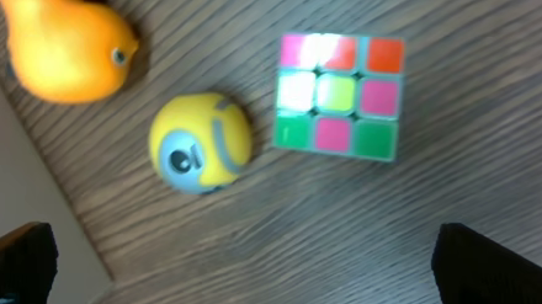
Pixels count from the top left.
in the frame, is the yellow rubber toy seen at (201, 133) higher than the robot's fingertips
Yes.
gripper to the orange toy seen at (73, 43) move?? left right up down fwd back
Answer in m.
Should be 0.092 meters to the left, 0.008 meters up and 0.141 meters forward.
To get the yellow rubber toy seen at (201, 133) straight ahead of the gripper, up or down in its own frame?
To aim directly at the yellow rubber toy seen at (201, 133), the end effector must shift, in its own frame, down.
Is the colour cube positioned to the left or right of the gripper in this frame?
Right.
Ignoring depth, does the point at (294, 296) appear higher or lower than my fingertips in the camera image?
In the camera image, the point at (294, 296) appears lower than the fingertips.
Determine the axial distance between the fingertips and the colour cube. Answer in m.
Around 0.098 meters to go.
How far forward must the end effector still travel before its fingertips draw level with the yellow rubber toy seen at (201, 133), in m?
The yellow rubber toy seen at (201, 133) is 0.106 meters ahead.
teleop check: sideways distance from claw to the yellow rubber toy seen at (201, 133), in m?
Looks like 0.019 meters to the left.
